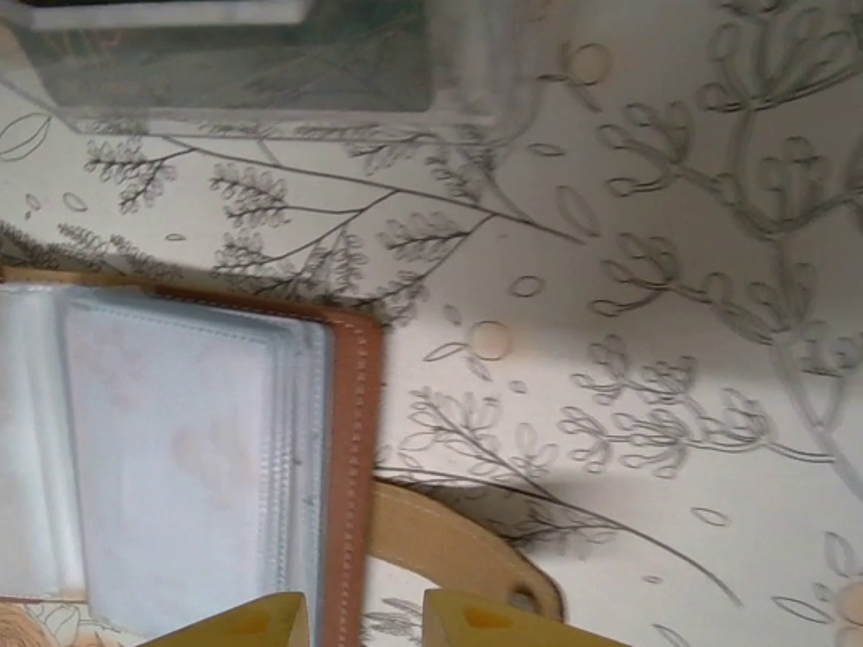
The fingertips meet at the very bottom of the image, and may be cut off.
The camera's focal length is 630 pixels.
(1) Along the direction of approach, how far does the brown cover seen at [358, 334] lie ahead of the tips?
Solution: 6.0 centimetres
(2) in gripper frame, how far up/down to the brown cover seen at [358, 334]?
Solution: 2.2 centimetres up
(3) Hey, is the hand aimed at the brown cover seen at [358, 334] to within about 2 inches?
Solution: yes
